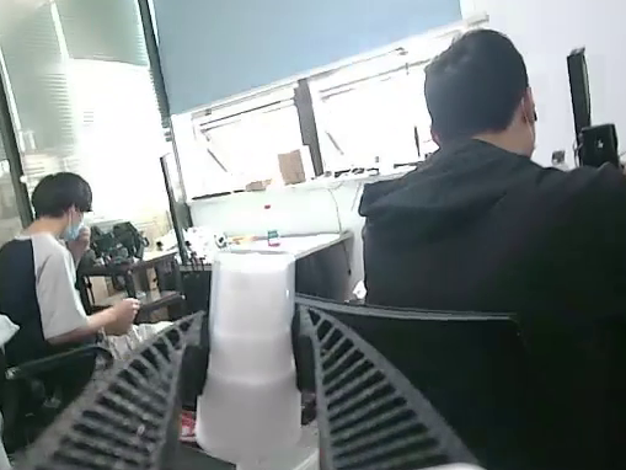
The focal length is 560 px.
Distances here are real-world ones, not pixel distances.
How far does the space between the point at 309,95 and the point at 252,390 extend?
2.88 metres

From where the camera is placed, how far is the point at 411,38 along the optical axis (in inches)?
99.38

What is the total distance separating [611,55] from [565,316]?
1.84 m

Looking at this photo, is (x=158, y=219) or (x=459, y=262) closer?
(x=459, y=262)

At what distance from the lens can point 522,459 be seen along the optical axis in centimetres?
70.2

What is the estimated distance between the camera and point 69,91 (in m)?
3.18

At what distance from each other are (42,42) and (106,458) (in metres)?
3.54

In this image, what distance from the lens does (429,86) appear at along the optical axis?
94.5cm

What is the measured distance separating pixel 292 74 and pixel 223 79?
1.560 feet

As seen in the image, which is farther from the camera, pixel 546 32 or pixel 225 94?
pixel 225 94

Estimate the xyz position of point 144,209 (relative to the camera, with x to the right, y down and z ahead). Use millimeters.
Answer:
(-1055, -158, 3453)

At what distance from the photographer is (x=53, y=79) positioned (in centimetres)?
313.3

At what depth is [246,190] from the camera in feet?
10.81

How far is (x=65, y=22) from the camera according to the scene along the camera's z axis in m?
3.16

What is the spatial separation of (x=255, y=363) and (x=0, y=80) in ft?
11.12

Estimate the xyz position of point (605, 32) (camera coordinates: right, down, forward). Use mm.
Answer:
(1083, -751, 2133)

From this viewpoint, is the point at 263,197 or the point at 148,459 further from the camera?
the point at 263,197

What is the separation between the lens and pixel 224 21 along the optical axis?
3.04 meters

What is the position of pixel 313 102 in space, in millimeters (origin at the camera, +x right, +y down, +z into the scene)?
(0, -692, 2919)

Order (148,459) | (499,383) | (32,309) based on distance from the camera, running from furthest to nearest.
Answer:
(32,309) > (499,383) > (148,459)

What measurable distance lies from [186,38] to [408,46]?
137.8cm

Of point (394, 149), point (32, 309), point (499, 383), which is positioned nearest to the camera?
point (499, 383)

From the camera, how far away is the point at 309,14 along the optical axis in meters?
2.76
